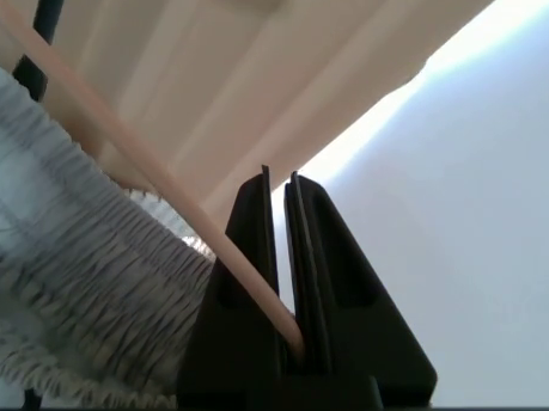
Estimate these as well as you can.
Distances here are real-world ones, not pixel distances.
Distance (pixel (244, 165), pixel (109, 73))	46.1 centimeters
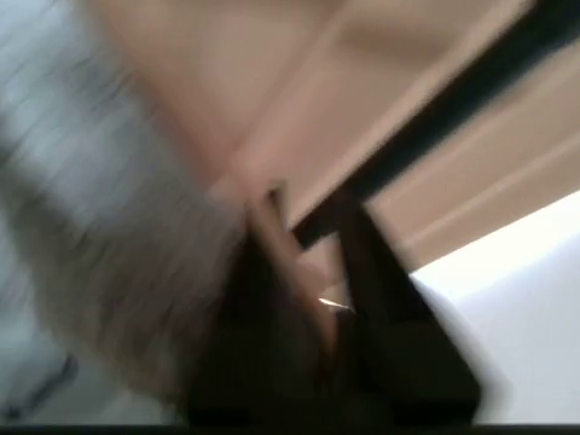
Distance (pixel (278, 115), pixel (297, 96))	3.8 centimeters
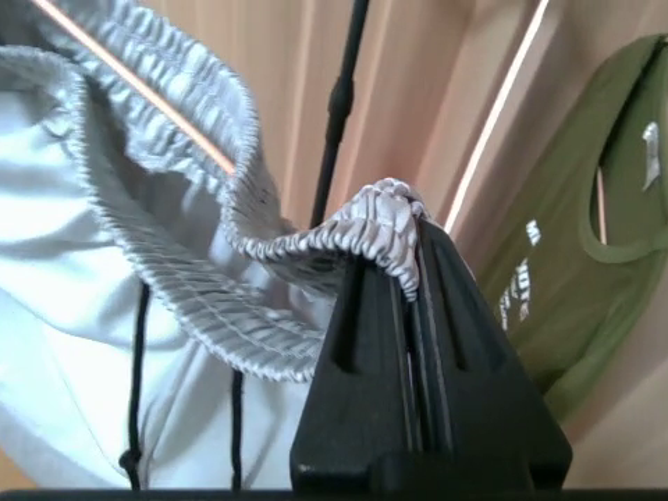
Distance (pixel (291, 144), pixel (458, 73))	47.8 centimeters
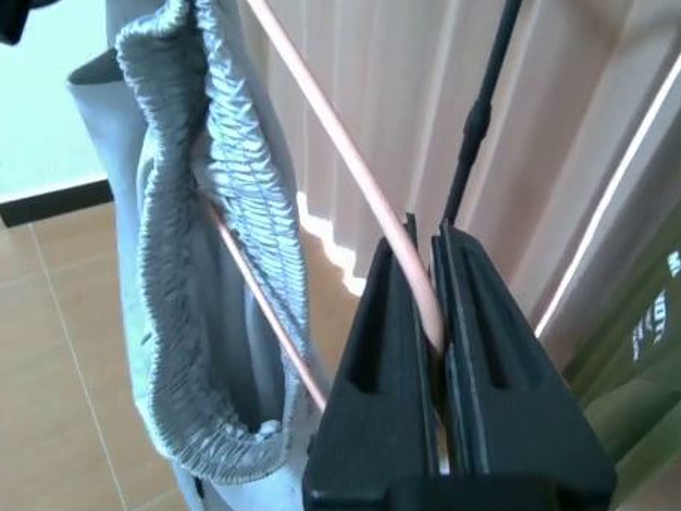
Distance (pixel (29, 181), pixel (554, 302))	160.4 centimeters
